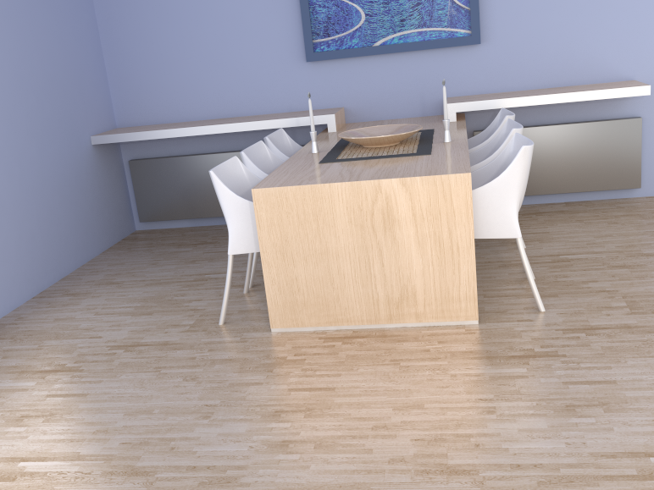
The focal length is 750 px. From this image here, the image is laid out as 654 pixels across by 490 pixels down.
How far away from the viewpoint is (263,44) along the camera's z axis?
562 centimetres

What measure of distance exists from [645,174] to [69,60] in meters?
4.19

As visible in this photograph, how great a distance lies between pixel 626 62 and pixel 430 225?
272 centimetres

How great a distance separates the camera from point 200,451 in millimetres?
2645

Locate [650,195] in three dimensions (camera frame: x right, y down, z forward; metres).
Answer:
(2.36, -0.36, 5.48)

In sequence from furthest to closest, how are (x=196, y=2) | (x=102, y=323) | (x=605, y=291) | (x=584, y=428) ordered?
(x=196, y=2) > (x=102, y=323) > (x=605, y=291) > (x=584, y=428)

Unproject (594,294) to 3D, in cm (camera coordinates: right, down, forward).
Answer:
(133, 24, 371)

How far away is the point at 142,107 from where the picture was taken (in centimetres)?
591

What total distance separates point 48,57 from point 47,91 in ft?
0.79

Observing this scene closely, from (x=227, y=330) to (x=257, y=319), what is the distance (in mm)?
184

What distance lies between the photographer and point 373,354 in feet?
10.8

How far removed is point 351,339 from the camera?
3482 millimetres

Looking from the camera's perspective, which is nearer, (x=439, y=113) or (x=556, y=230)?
(x=556, y=230)

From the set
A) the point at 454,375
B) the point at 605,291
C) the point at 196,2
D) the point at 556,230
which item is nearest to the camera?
the point at 454,375

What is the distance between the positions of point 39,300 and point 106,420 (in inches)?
75.4

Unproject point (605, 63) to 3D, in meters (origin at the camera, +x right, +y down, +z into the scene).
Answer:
(1.94, -1.27, 5.28)

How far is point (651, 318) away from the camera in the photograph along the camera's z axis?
3.35m

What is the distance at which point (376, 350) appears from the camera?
333 cm

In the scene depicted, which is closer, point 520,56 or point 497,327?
point 497,327

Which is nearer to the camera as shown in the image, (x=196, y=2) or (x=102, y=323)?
(x=102, y=323)

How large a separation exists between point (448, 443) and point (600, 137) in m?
3.51

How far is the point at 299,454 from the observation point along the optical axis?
2.56 metres

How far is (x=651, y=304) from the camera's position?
351 centimetres
